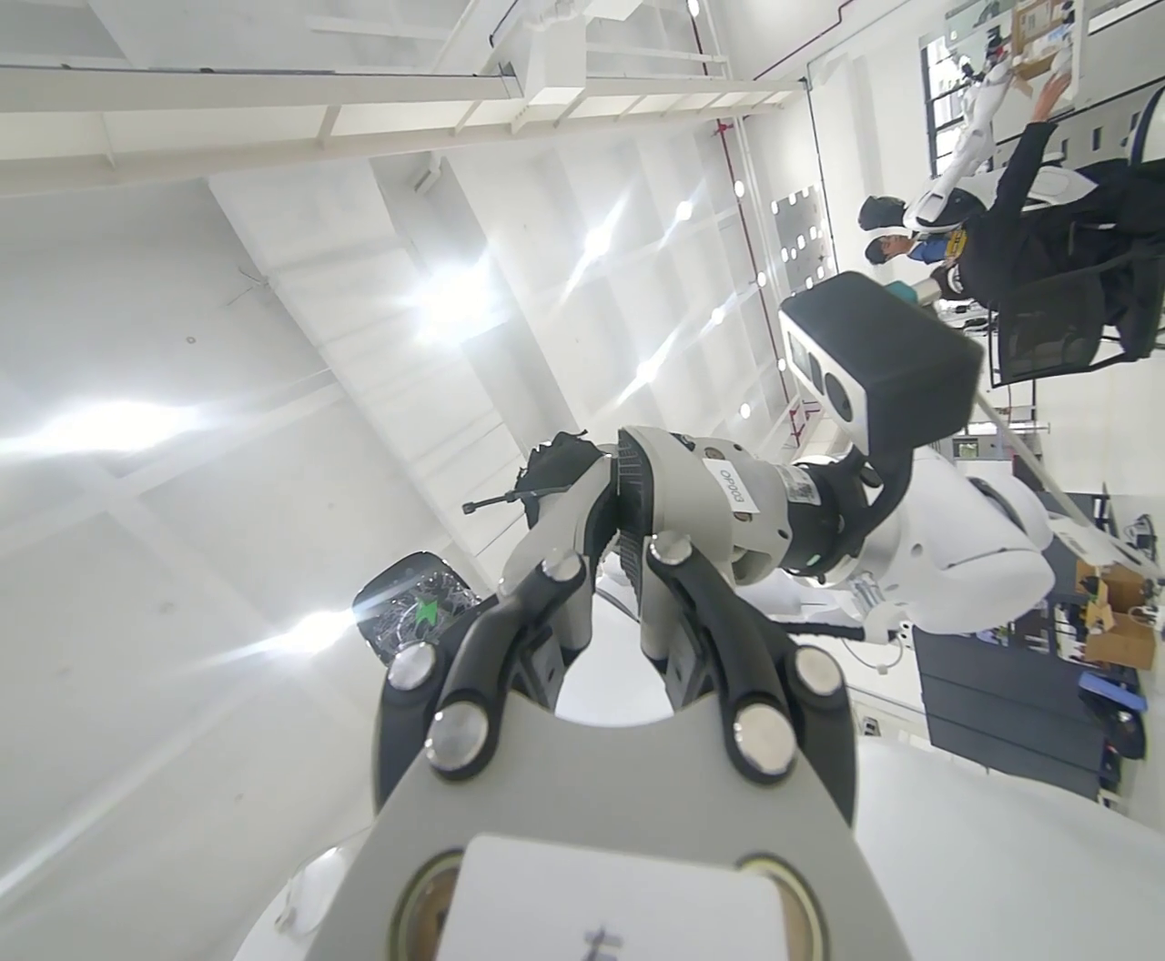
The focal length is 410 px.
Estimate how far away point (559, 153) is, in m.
5.279
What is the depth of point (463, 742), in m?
0.056
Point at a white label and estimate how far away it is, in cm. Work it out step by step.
Location: (523, 899)
Opposite edges: (453, 898), (779, 898)
Apparent span = 779 − 453 = 326 px
Physical span ≈ 3.5 cm
Depth = focal length × physical span / apparent span = 410 × 3.5 / 326 = 4.4 cm
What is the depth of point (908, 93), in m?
5.255
